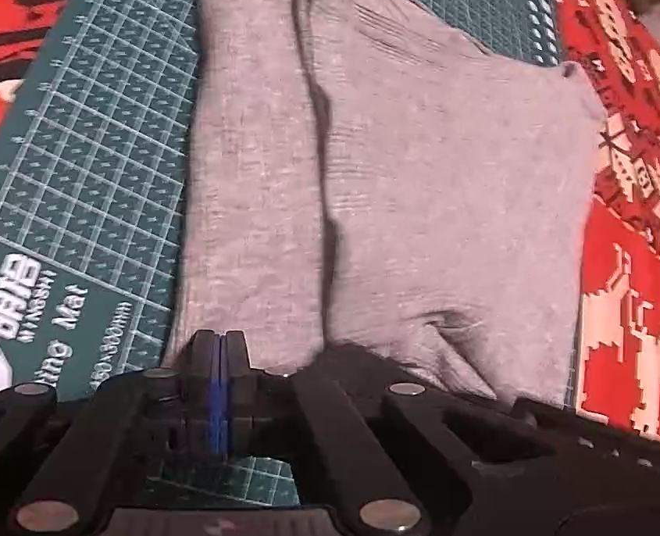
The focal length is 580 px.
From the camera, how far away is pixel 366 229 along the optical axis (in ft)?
0.633

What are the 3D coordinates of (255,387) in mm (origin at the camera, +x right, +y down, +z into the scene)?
(-14, 24, 113)

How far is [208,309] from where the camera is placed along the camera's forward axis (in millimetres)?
166

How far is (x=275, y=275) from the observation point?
0.593ft

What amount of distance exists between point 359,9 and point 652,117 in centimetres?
42.6

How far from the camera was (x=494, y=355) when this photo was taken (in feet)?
0.745

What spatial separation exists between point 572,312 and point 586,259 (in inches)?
3.29

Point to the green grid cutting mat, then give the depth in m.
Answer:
(65, 166), 0.158 m

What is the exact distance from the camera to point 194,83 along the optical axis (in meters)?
0.192

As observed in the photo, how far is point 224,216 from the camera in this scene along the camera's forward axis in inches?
6.82

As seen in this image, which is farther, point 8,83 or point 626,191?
point 626,191

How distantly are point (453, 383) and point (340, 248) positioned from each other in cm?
7.7

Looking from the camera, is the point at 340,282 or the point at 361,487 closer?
the point at 361,487

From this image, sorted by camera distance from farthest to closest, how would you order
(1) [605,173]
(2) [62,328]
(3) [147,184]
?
(1) [605,173] > (3) [147,184] > (2) [62,328]

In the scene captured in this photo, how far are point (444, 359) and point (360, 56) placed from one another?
0.392 ft

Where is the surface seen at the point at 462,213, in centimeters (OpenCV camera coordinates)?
(5.4, -2.1, 23.3)

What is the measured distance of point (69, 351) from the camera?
150mm

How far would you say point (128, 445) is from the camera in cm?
8.1
